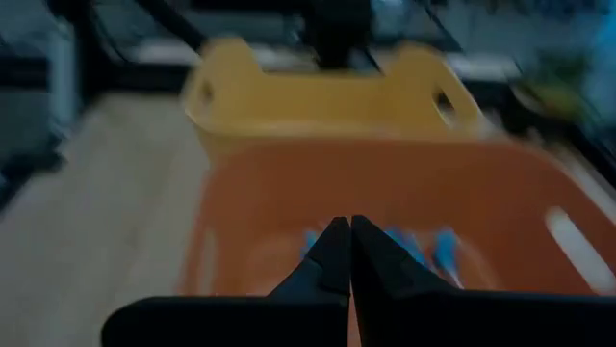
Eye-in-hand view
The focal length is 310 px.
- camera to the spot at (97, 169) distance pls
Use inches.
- 14.5 in from the camera.
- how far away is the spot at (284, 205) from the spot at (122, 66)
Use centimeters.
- Around 39.5 cm.
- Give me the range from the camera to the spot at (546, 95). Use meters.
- Around 0.417 m.
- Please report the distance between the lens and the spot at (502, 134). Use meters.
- Depth: 0.468 m.
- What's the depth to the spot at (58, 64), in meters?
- Its depth is about 0.407 m.
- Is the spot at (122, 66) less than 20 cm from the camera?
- nope
